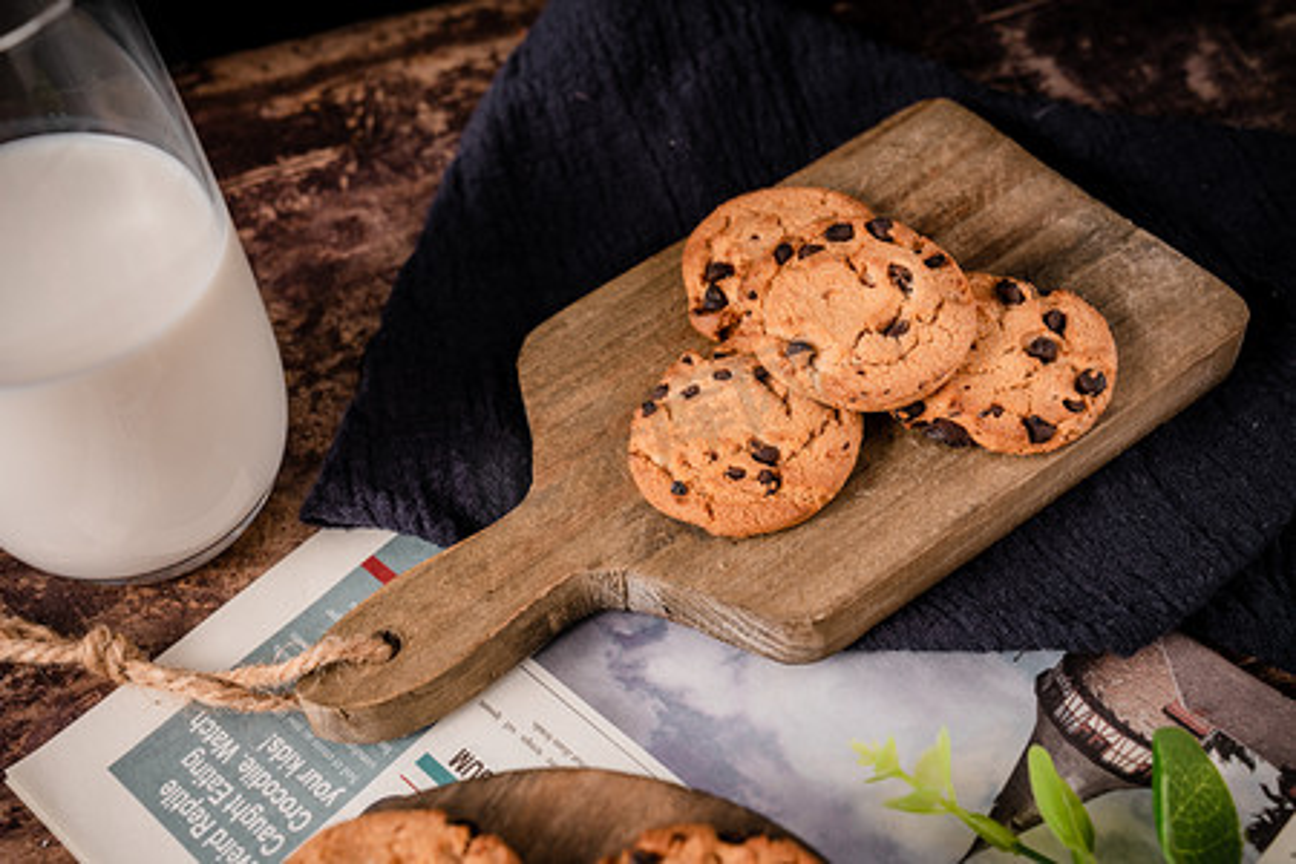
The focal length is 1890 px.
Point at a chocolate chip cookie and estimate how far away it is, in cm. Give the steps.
Pixel: (738, 447)
Edge pixels: (632, 427), (853, 468)
Size in pixels = sqrt((853 - 632)^2 + (468 - 427)^2) = 225 px
Actual size: about 6.0 cm
Distance = focal length * actual size / size in pixels = 1890 * 6.0 / 225 = 50.4 cm
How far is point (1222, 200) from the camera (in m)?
0.61
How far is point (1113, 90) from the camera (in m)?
0.65
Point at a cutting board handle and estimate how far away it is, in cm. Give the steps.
Pixel: (459, 626)
Edge pixels: (312, 724), (594, 551)
Size in pixels = sqrt((594 - 312)^2 + (724 - 551)^2) = 331 px
Actual size: about 8.8 cm
Distance = focal length * actual size / size in pixels = 1890 * 8.8 / 331 = 50.2 cm
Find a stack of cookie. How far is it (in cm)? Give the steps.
Pixel: (845, 361)
Edge pixels: (643, 401), (1104, 321)
Size in pixels = sqrt((1104 - 643)^2 + (401 - 321)^2) = 468 px
Actual size: about 12.5 cm
Distance = focal length * actual size / size in pixels = 1890 * 12.5 / 468 = 50.5 cm
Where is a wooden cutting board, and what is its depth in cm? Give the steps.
Pixel: (879, 499)
Edge pixels: (309, 698), (1164, 249)
Size in pixels = sqrt((1164 - 309)^2 + (698 - 249)^2) = 966 px
Actual size: about 26.3 cm
Distance = focal length * actual size / size in pixels = 1890 * 26.3 / 966 = 51.5 cm
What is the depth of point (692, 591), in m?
0.50
